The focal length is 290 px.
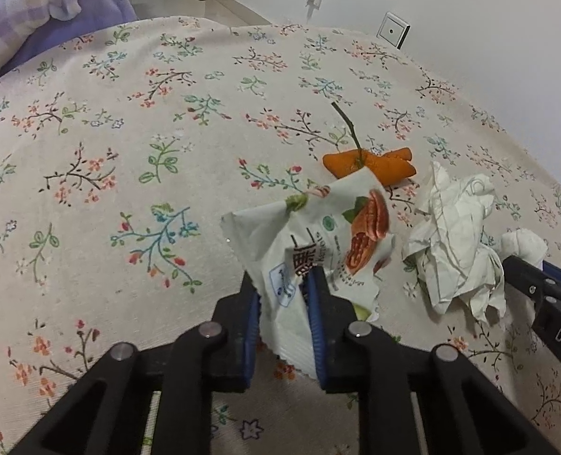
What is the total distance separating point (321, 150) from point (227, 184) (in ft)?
0.246

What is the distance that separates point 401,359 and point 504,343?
0.440ft

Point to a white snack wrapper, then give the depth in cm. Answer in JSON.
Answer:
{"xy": [342, 236], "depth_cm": 12.9}

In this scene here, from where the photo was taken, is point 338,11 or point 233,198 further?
point 338,11

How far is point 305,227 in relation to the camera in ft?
0.390

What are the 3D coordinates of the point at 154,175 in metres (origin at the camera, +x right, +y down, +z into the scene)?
(-0.073, -0.029, 0.153)

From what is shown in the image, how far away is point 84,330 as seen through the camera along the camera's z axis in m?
0.101

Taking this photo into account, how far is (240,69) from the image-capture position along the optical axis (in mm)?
240

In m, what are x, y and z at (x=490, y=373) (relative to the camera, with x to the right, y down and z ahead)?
(0.120, 0.089, 0.119)

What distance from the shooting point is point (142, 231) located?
0.134 metres

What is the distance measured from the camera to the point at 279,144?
0.617 feet

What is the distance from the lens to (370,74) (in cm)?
29.1

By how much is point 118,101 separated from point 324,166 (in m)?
0.164

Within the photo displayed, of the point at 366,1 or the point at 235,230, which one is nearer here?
the point at 235,230

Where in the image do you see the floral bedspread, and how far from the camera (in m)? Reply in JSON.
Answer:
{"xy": [107, 188], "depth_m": 0.142}

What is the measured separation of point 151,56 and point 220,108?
0.105 meters

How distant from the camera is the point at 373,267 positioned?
0.457ft

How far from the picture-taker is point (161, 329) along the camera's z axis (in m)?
0.110

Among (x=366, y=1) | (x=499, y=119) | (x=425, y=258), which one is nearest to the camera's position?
(x=425, y=258)
